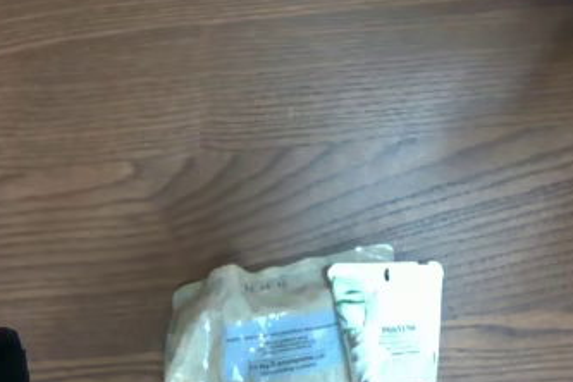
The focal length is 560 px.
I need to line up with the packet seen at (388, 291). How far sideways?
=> 1.8in right
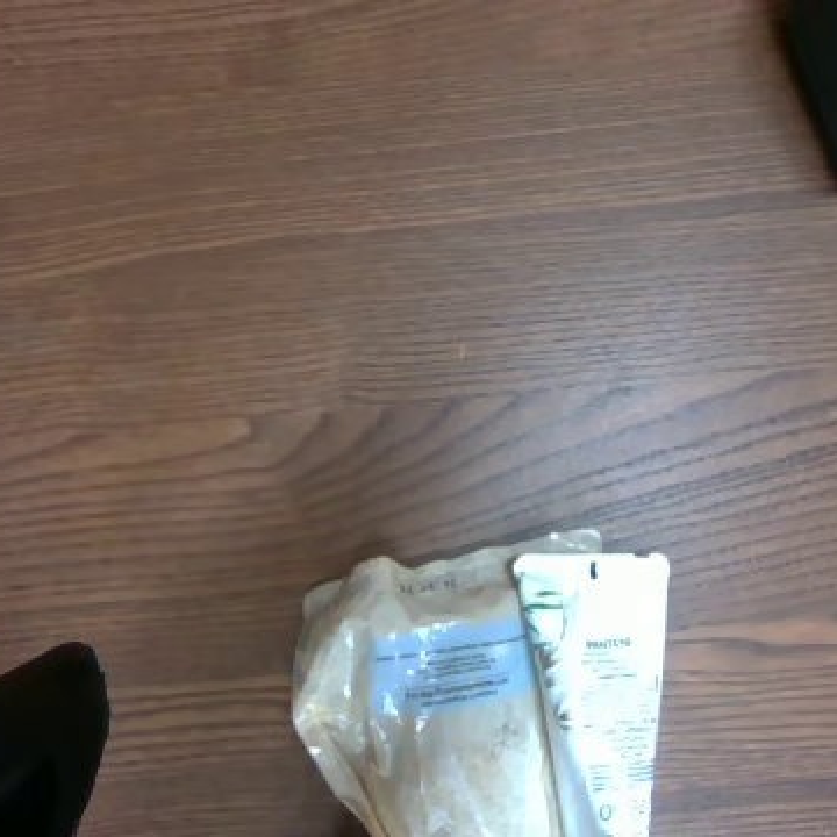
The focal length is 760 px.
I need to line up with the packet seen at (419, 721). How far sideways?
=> 1.2in left
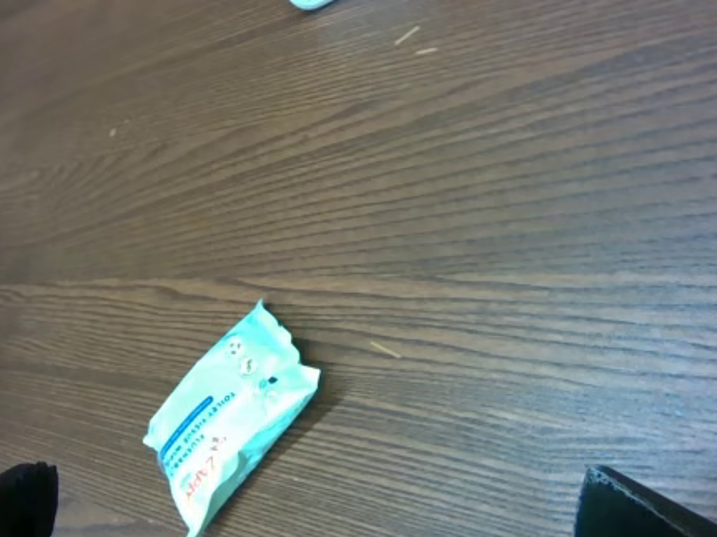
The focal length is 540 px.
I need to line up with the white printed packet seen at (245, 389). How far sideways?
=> 1.5in left
